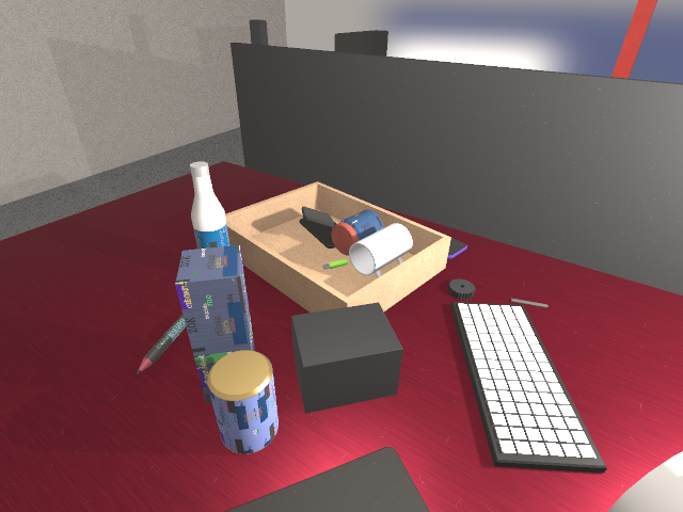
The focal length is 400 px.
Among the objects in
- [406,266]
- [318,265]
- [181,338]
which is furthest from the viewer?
[318,265]

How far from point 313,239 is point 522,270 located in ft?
1.514

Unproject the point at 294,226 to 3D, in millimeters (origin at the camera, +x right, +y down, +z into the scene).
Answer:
(-117, -72, 982)

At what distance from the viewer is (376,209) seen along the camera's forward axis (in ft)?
2.988

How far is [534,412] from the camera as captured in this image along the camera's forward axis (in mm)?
531

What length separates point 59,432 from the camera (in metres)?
0.514

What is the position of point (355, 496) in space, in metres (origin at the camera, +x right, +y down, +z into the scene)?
(0.016, 0.266, 0.442)

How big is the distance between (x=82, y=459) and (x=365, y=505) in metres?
0.345

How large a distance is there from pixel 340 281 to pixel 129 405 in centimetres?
41.1

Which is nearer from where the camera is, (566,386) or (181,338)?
(566,386)

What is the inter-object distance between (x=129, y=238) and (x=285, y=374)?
1.867 feet

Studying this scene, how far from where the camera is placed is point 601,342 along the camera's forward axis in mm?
665

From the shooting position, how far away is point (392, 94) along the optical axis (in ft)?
3.404

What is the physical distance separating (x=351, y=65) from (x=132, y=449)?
0.984 m

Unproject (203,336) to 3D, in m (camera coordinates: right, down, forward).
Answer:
(-0.169, 0.099, 0.489)

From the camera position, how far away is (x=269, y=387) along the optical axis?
18.11 inches

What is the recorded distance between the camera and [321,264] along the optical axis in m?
0.845

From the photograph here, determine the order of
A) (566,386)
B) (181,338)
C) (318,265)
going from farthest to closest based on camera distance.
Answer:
1. (318,265)
2. (181,338)
3. (566,386)

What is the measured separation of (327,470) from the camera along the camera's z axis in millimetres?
466

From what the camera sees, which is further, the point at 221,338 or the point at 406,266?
the point at 406,266

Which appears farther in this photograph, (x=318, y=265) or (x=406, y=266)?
(x=318, y=265)

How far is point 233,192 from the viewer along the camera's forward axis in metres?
1.156

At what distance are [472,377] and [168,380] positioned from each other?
44.7 cm
